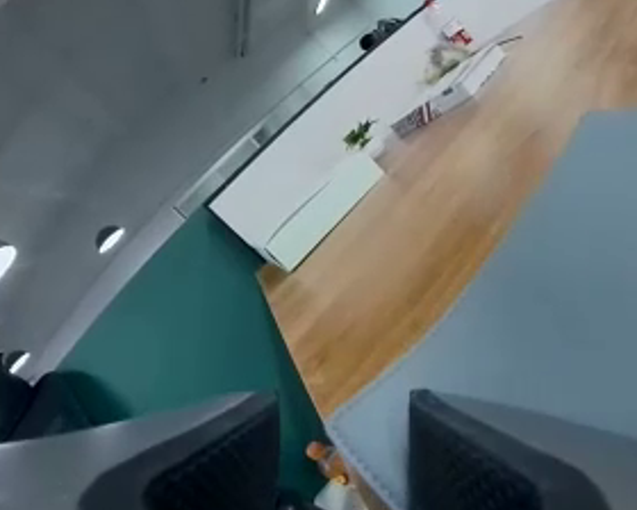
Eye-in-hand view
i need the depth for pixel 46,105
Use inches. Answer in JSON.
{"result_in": 114.9}
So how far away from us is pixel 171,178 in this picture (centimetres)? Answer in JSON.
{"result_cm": 476.3}
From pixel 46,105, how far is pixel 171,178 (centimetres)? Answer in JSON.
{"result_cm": 202.0}
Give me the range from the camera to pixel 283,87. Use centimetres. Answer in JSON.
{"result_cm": 490.8}
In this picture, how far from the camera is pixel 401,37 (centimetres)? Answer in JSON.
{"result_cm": 87.7}
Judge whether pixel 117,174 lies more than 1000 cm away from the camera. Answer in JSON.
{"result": false}
